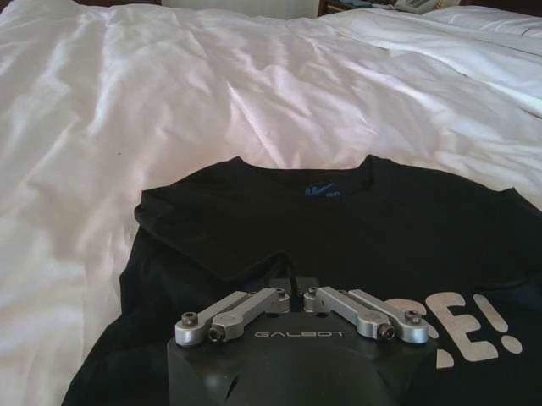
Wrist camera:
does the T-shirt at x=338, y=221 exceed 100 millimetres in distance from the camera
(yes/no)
Yes.
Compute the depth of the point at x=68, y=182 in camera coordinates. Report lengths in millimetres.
Its depth is about 339 millimetres.
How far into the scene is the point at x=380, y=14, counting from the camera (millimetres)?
About 1224 millimetres from the camera.
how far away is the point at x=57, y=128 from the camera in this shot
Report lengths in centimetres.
Estimated at 41.0 centimetres.
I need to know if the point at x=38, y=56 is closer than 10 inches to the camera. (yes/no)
No.
